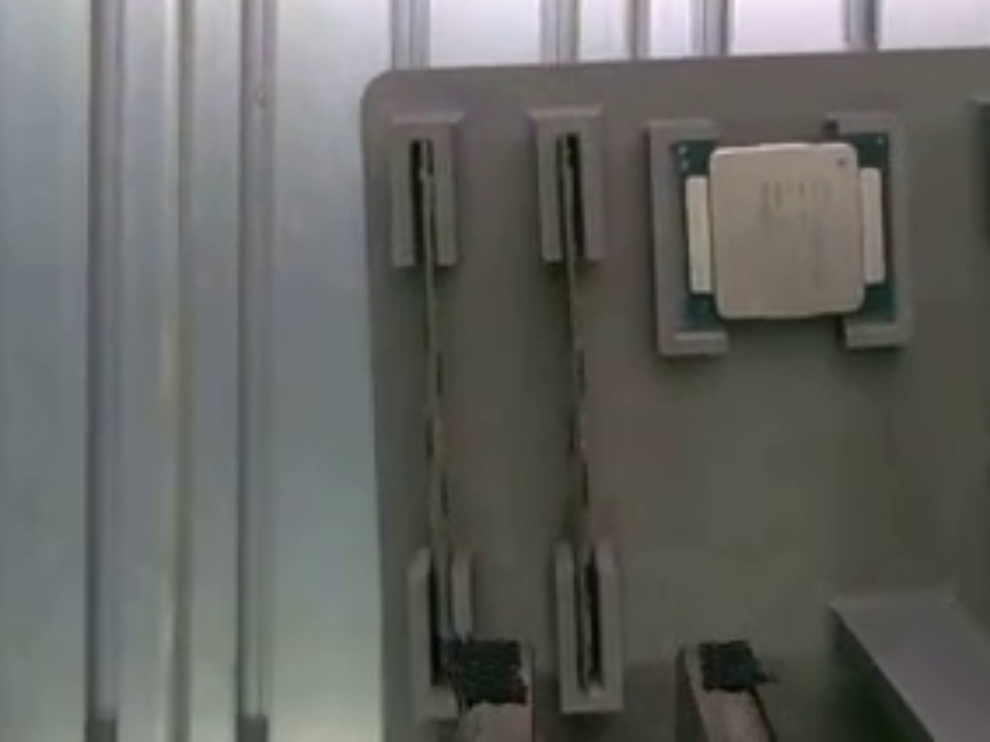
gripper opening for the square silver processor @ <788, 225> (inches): 1.5
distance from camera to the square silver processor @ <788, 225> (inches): 13.5
